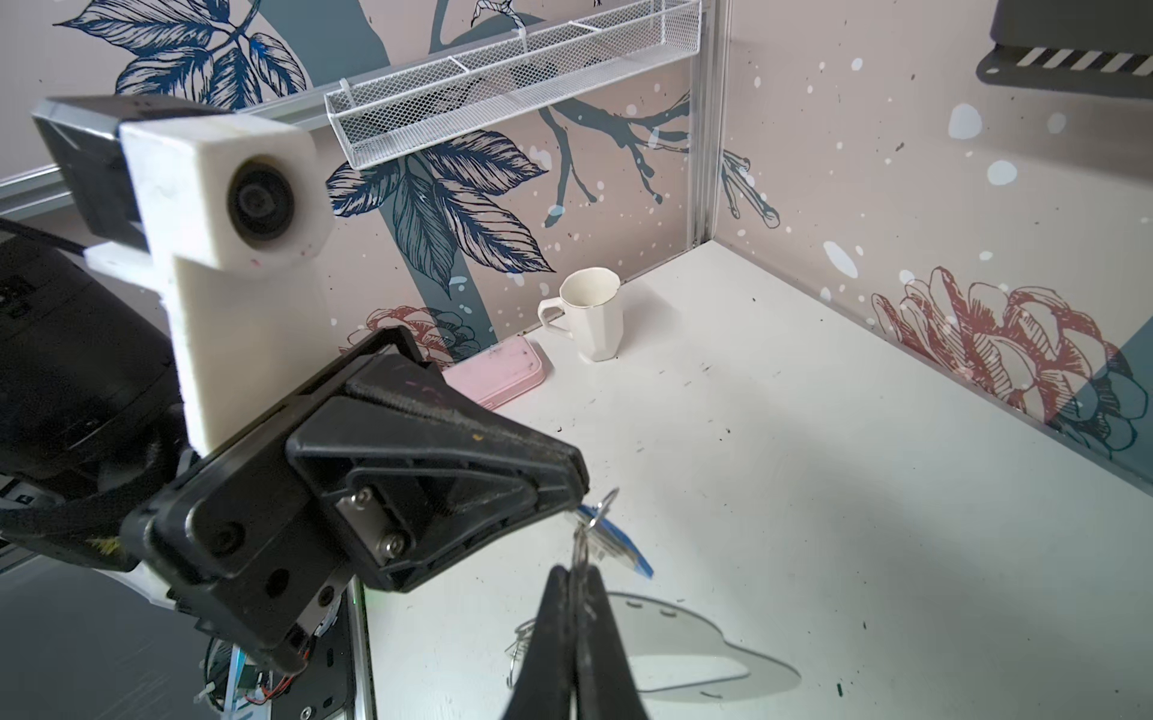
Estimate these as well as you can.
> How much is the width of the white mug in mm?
about 105mm
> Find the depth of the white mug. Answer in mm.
about 530mm
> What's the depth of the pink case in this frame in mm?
about 592mm
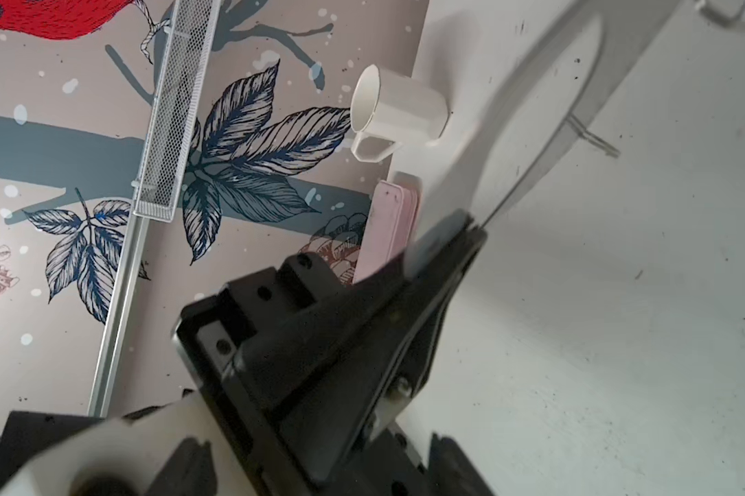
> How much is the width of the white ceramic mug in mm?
about 119mm
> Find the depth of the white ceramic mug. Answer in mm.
about 576mm
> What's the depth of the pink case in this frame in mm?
about 645mm
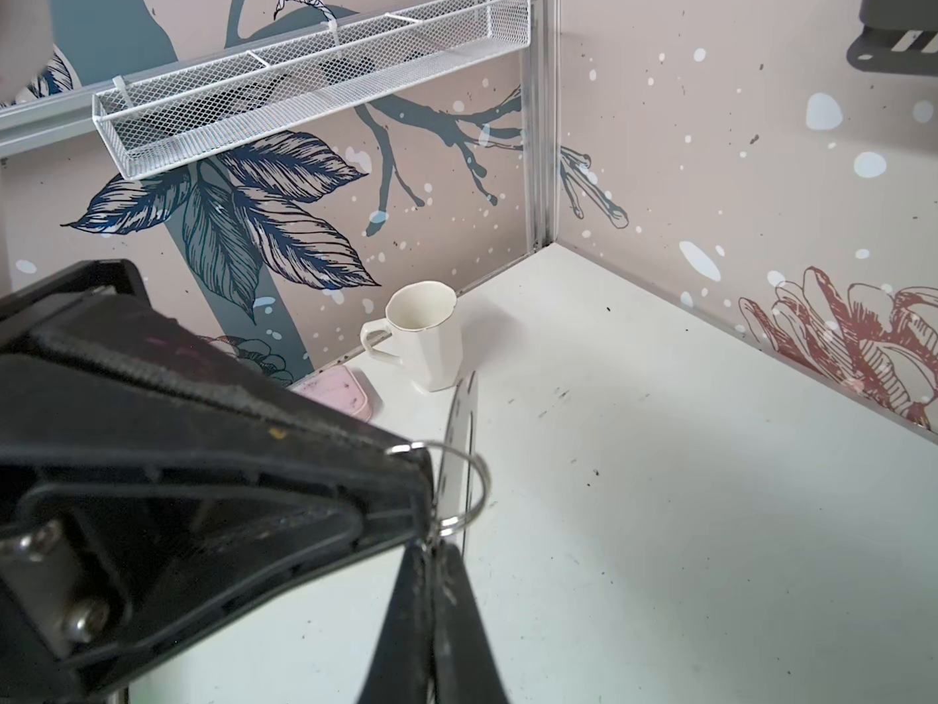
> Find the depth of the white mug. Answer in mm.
about 522mm
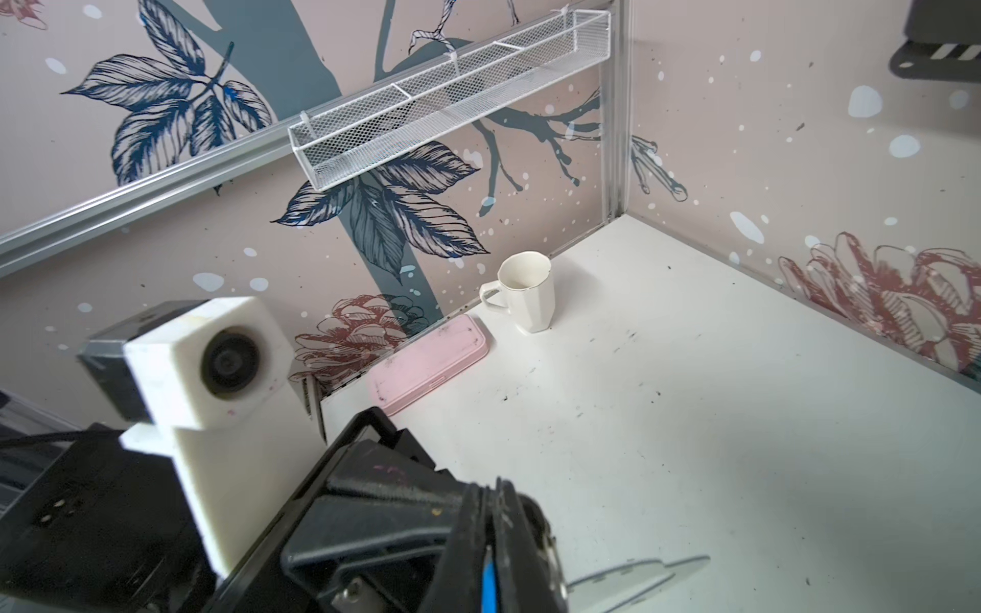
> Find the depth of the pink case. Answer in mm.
about 560mm
